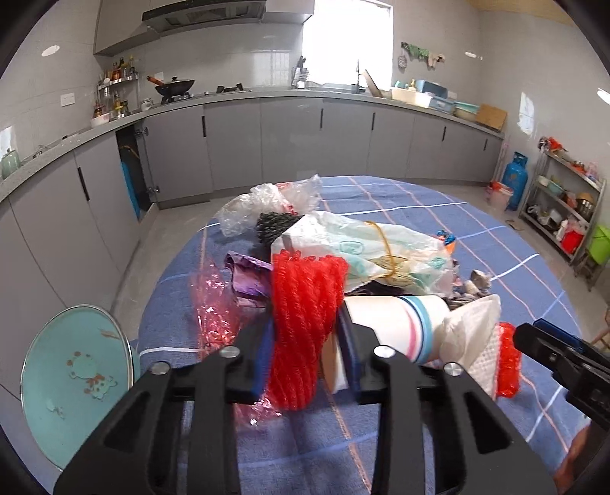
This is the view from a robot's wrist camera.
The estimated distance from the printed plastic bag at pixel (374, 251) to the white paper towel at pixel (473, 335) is 0.086 metres.
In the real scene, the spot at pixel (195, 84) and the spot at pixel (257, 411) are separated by 2.208 metres, point to point.
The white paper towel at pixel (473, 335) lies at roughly 0.108 metres from the camera.
